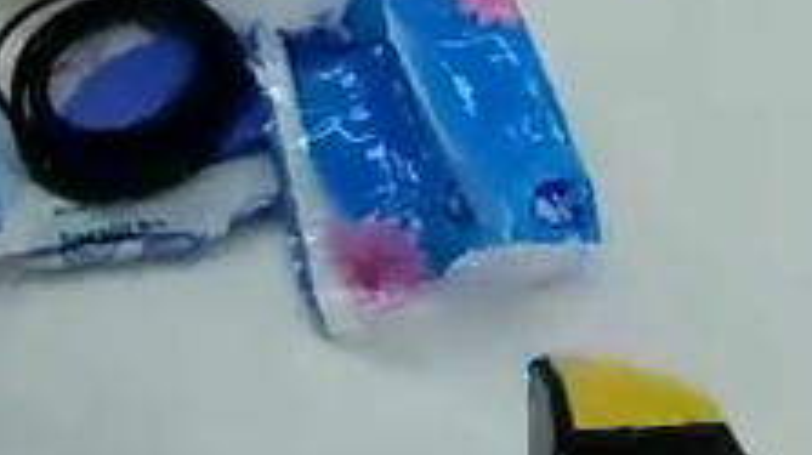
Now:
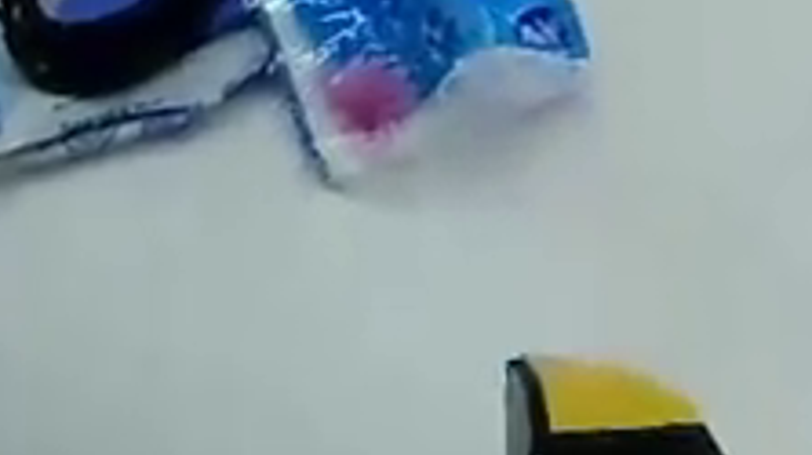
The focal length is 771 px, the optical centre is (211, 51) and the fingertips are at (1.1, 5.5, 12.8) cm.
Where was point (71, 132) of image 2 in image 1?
[71, 244]
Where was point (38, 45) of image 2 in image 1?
[45, 142]
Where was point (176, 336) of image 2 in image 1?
out of view
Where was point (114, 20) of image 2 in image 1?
[126, 131]
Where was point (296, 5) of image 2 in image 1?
[314, 143]
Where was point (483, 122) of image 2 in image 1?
[493, 291]
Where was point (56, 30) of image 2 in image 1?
[65, 132]
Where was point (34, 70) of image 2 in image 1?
[39, 167]
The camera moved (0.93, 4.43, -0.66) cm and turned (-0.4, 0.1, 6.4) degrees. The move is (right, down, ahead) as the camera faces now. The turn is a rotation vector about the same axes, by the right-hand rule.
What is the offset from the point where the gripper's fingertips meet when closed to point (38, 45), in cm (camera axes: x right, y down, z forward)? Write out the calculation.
Match in image 1: (45, 142)
Lens distortion: small
Without the rotation = (45, 142) rotated by (0.4, -0.1, -6.4) degrees = (55, 155)
Disparity in y = 155 - 45 = 110 px
Pixels from centre = 155 - 51 = 104 px
Depth = (focal length × move down - pixels from centre × move ahead) / disparity = (771 × 4.43 - 104 × (-0.66)) / 110 = (3415.53 - (-68.64)) / 110 = 3484.17 / 110 = 31.7 cm
Right of the camera = (x - centre x) × depth / focal length = (38 - 211) × 31.7 / 771 = -7.1 cm
Down from the camera = (y - centre y) × depth / focal length = (45 - 51) × 31.7 / 771 = -0.2 cm
Offset = (right, down, depth) - fingertips = (-7.1, -0.2, 31.7) - (1.1, 5.5, 12.8) = (-8.2, -5.7, 18.9) cm
Between the fingers? no
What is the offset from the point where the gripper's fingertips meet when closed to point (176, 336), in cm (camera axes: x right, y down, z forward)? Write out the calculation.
Match in image 1: out of view, so can't triangulate
Depth by eye ≈ 22.6 cm
Right of the camera ≈ -1.1 cm
Down from the camera ≈ 8.8 cm
Offset = (right, down, depth) - fingertips = (-1.1, 8.8, 22.6) - (1.1, 5.5, 12.8) = (-2.2, 3.3, 9.8) cm
Between the fingers? no
